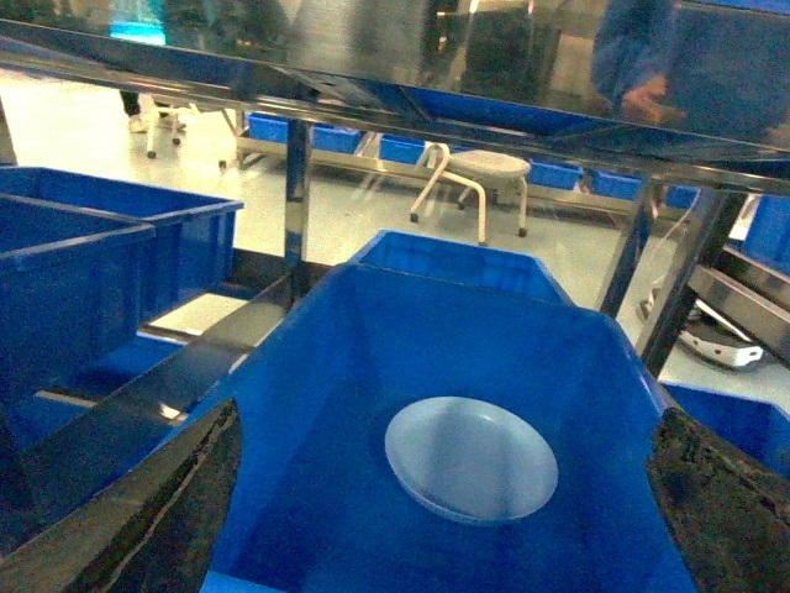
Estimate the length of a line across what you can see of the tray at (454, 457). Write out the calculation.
True size ≈ 18.6 cm
Edges: (383, 439), (557, 483)
Size in the image = √((557 − 383)² + (483 − 439)²) = 179 px
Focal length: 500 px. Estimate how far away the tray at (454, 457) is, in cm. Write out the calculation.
Depth = focal length × true size ÷ size in the image = 500 × 18.6 ÷ 179 = 52.0 cm
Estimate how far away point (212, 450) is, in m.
0.086
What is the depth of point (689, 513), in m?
0.089
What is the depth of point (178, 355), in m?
0.602
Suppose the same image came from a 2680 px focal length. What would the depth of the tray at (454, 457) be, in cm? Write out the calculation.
Depth = focal length × true size ÷ size in the image = 2680 × 18.6 ÷ 179 = 278.5 cm
